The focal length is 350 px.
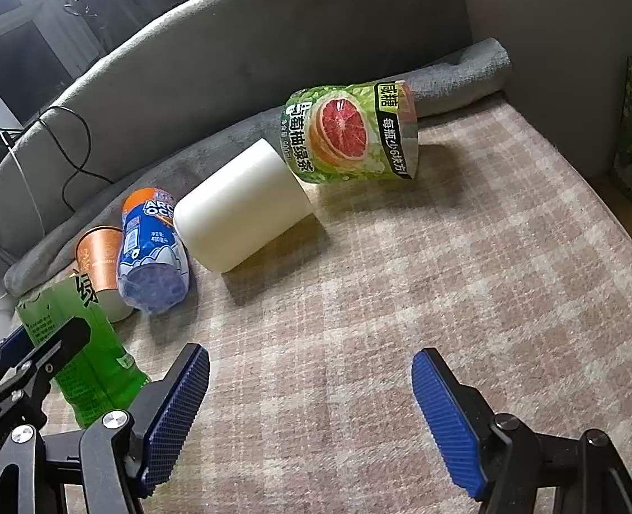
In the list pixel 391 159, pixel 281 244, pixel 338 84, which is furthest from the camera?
pixel 338 84

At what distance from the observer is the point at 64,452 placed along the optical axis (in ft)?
0.201

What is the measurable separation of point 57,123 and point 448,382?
472 mm

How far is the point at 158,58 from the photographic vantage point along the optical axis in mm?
292

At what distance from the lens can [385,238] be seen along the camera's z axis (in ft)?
0.800

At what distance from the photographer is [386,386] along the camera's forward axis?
17.8 cm

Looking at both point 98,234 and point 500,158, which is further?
point 98,234

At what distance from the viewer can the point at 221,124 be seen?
1.191ft

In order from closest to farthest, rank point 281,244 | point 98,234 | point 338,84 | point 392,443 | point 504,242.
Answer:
point 392,443, point 504,242, point 281,244, point 98,234, point 338,84

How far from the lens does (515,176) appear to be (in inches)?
9.03

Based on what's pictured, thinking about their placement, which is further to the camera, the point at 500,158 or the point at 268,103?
the point at 268,103

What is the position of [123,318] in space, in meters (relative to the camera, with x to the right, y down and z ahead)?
(-0.190, 0.060, 0.300)

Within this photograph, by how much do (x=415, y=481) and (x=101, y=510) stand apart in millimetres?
147

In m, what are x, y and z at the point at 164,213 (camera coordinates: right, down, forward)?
(-0.143, -0.042, 0.302)

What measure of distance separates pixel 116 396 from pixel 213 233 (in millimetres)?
131

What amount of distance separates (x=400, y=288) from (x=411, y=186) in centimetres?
9.4

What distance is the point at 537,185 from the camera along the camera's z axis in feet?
0.708

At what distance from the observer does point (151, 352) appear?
0.262 meters

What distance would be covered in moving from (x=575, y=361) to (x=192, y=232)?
259 mm

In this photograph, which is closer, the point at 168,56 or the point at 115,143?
the point at 168,56

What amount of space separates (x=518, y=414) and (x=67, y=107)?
0.507 meters

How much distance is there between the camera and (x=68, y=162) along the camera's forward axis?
1.178 ft

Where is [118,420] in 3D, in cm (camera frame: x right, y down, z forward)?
(-4.9, 4.1, 6.9)
